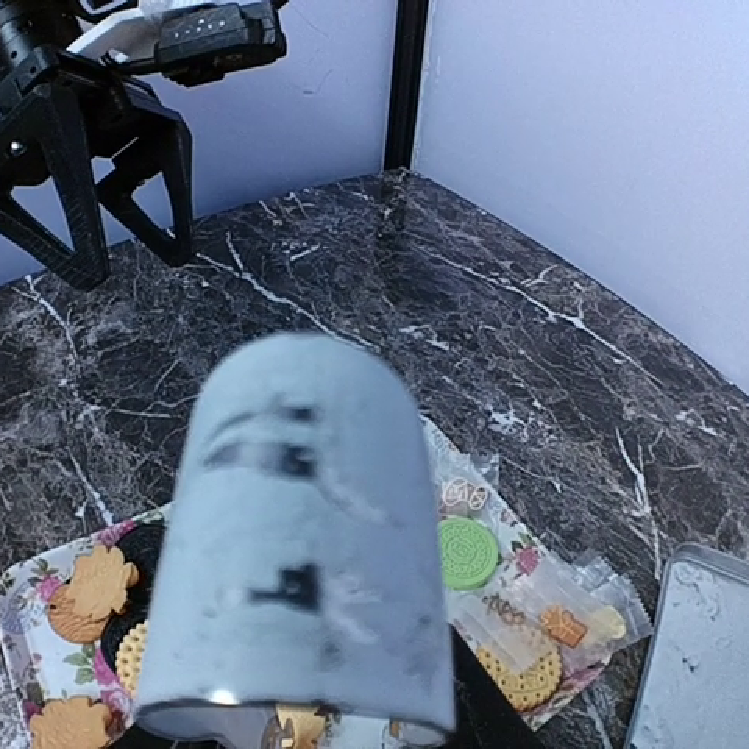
The gripper is lined up with the tan cookie near column 69, row 724 once it moves 0.123 m left and 0.148 m down.
The remaining forward travel before the fingers are even with the tan cookie near column 69, row 724 is 0.044 m.
